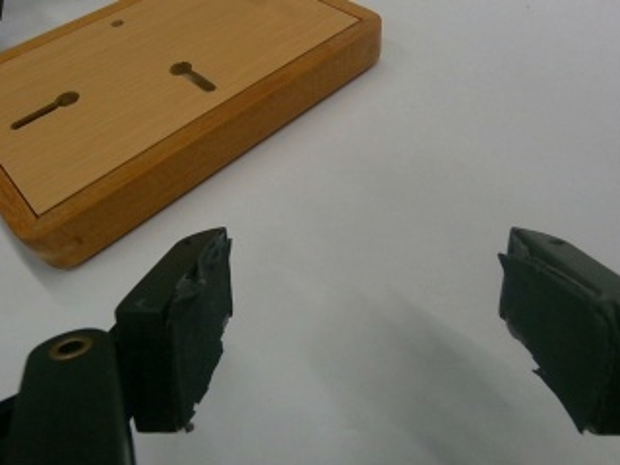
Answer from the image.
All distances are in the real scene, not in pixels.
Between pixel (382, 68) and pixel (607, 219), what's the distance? 11.9 cm
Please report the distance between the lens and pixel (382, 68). 20.4 cm
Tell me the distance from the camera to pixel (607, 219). 14.4 cm
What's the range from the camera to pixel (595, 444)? 10.6 cm
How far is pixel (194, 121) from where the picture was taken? 16.2 cm
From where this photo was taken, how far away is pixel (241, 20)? 20.1 cm
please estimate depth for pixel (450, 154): 16.9 cm
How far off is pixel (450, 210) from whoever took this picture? 15.3 cm
